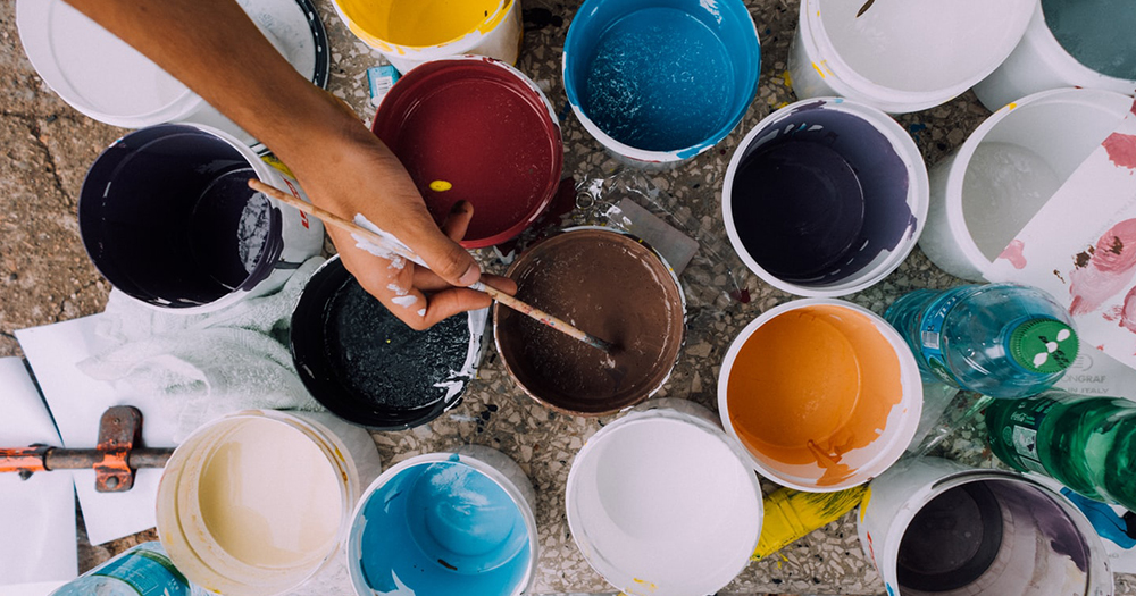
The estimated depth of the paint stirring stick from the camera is 46.8 cm.
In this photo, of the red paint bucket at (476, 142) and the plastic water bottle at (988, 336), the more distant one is the red paint bucket.
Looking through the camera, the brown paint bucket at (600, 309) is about 54.9 cm away.
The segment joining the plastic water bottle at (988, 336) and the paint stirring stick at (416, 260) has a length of 41.7 cm.
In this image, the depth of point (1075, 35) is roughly 54.6 cm.
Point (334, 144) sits 45.6 cm from the camera.
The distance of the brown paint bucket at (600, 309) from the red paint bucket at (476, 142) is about 17.6 cm.
